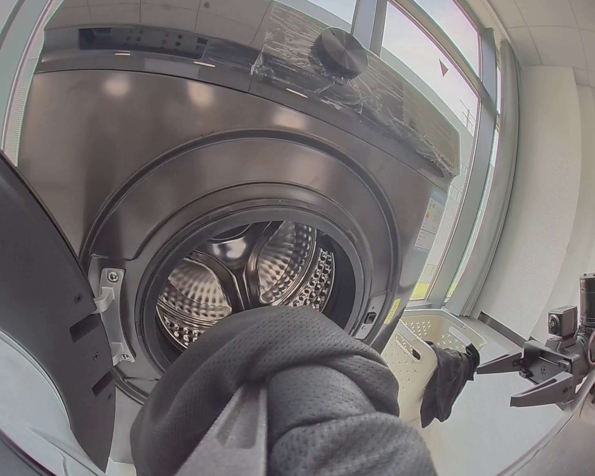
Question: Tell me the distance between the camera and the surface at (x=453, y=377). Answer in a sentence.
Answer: Measured from the camera, the surface at (x=453, y=377) is 43.5 cm away.

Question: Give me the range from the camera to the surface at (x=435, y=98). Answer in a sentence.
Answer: The camera is separated from the surface at (x=435, y=98) by 27.6 cm.

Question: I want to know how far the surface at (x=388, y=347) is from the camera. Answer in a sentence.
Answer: The surface at (x=388, y=347) is at a depth of 62.7 cm.

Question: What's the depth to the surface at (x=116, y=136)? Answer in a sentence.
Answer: The distance from the camera to the surface at (x=116, y=136) is 12.9 cm.

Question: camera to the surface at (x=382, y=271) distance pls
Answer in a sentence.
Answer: The estimated depth of the surface at (x=382, y=271) from the camera is 32.4 cm.

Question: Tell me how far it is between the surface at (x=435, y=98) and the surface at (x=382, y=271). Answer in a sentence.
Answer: The actual distance between the surface at (x=435, y=98) and the surface at (x=382, y=271) is close to 29.4 cm.

